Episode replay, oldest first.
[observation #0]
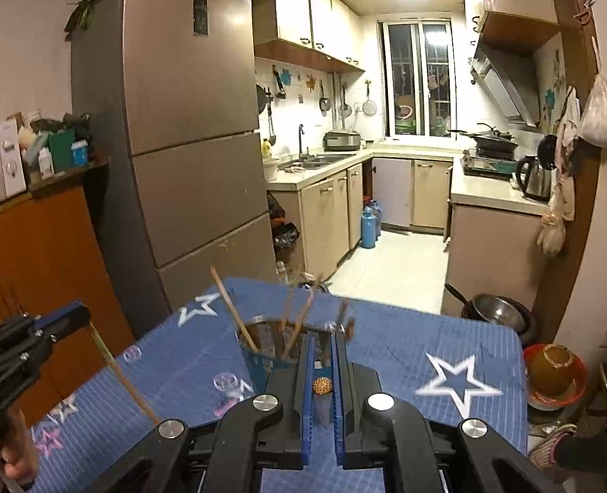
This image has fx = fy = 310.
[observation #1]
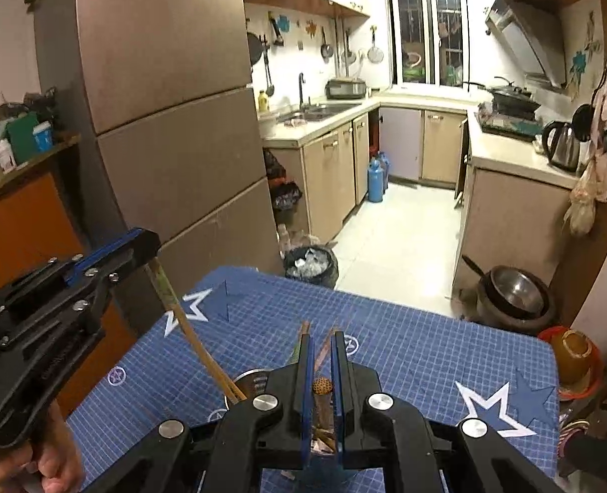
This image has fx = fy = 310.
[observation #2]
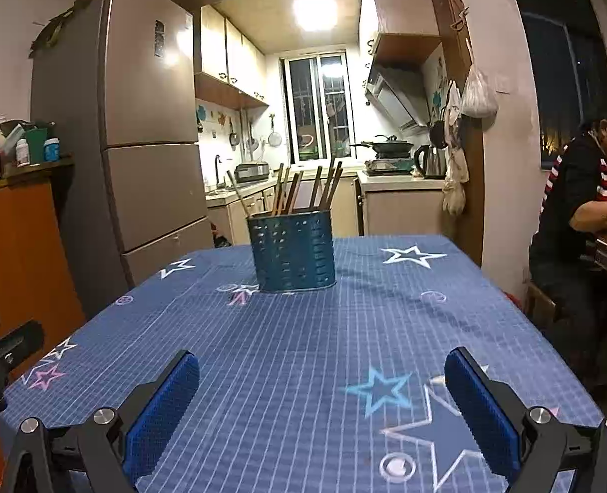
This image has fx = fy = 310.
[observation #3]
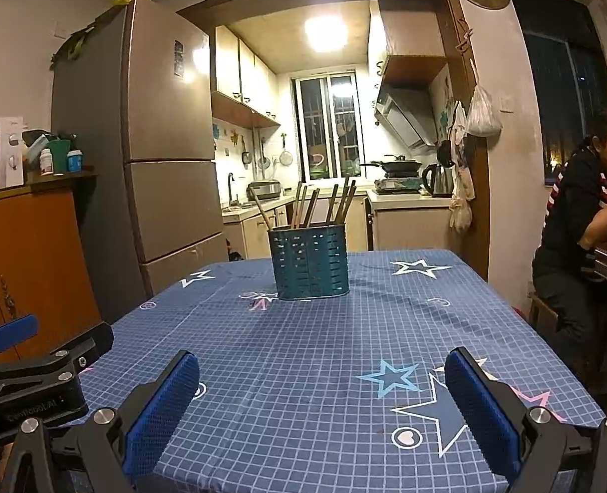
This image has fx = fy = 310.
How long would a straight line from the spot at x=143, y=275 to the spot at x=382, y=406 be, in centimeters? 94.5 cm.
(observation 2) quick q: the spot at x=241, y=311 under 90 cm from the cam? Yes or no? Yes.
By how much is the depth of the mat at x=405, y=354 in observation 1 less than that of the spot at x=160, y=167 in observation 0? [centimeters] 35.7 cm.
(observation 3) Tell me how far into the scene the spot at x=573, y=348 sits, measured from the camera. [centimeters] 70.1 cm.
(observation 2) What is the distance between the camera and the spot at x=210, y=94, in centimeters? 236.1 cm.
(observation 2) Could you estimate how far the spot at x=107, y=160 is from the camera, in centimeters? 80.5 cm.
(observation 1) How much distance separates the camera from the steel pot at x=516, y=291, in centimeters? 112.0 cm.
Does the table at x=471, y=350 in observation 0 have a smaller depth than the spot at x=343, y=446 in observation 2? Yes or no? No.
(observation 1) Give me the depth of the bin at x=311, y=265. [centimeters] 151.3 cm.
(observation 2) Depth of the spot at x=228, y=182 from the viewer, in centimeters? 301.3 cm.
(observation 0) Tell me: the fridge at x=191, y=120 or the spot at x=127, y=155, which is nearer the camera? The spot at x=127, y=155.
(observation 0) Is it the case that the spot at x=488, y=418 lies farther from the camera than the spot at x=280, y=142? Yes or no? No.
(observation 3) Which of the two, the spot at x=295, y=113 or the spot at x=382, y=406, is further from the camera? The spot at x=295, y=113.
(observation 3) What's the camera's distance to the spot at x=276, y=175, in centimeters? 364.2 cm.
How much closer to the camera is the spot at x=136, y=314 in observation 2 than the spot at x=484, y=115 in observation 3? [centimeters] 64.2 cm.
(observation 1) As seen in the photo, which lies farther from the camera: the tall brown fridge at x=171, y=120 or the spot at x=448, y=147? The spot at x=448, y=147.
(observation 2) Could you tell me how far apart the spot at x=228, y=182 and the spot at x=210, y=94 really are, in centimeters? 94.3 cm.
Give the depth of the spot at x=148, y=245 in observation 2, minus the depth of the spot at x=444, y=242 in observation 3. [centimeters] -68.0 cm.
